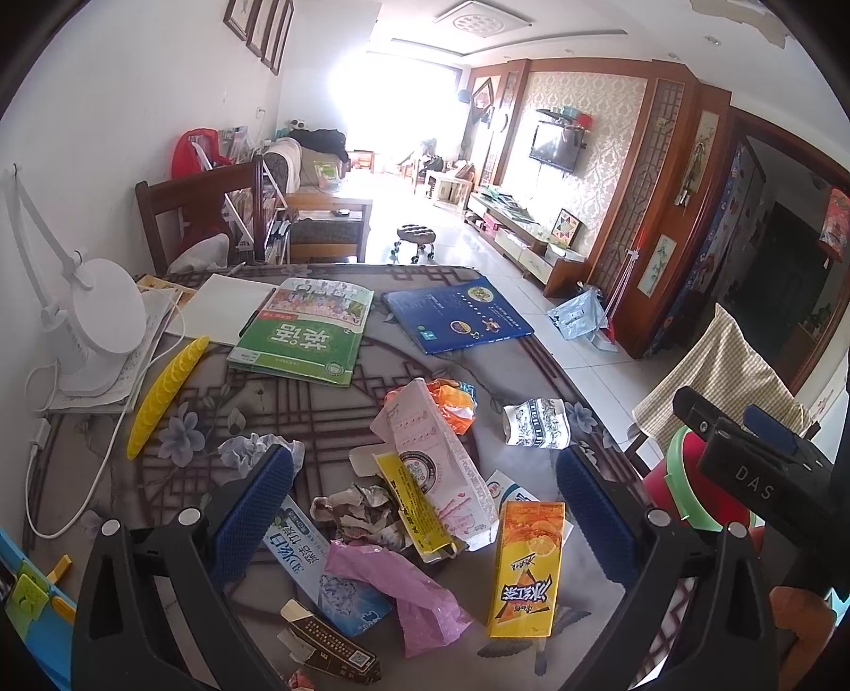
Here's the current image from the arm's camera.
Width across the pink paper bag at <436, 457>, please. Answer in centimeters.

Approx. 5.3 centimeters.

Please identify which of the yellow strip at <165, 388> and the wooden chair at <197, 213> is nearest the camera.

The yellow strip.

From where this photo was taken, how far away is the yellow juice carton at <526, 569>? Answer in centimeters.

Approx. 22.8 centimeters.

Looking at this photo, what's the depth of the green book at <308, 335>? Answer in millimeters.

Approx. 475 millimeters.

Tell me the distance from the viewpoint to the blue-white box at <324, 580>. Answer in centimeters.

Approx. 21.2 centimeters.

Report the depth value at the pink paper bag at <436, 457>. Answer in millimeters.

Approx. 282 millimeters.

